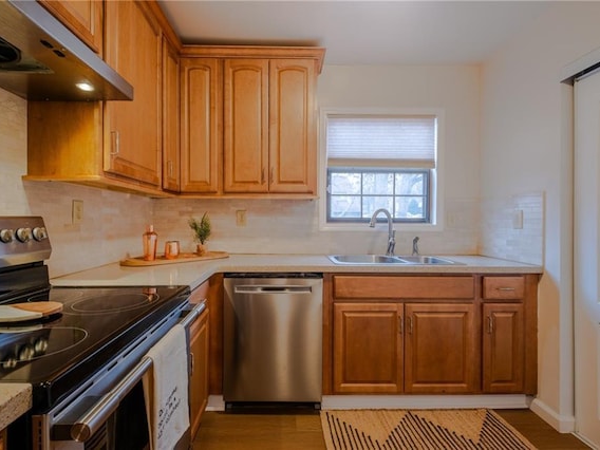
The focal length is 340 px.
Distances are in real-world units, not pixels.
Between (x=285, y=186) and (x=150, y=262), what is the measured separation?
100 centimetres

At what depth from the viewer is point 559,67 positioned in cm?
197

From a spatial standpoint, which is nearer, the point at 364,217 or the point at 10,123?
the point at 10,123

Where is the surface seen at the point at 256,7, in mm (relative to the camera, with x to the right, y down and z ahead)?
(-258, -1264, 1999)

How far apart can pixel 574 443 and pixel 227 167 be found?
252 cm

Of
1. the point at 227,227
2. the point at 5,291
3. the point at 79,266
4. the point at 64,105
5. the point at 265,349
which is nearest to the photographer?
the point at 5,291

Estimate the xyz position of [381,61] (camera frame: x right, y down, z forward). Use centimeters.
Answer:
(63, -126, 270)

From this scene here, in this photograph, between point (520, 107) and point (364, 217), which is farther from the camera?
point (364, 217)

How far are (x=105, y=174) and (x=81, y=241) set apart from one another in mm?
521

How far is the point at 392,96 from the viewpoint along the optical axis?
2763 mm

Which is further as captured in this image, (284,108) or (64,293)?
(284,108)

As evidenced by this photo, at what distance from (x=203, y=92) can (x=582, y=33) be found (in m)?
2.17

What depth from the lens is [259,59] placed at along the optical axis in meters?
2.35

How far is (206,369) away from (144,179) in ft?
3.59

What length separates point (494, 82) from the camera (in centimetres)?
258

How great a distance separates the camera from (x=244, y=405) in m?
2.09

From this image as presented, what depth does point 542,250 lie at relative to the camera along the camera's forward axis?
209cm

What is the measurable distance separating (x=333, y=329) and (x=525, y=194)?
4.85 feet

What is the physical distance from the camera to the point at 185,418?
114 cm

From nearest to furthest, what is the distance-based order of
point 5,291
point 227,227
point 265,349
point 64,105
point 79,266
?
point 5,291 → point 64,105 → point 79,266 → point 265,349 → point 227,227

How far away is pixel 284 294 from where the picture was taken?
2027 mm

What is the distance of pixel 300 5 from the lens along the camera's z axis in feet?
6.53

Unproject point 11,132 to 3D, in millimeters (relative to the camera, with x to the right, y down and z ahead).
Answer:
(-1111, -355, 1280)
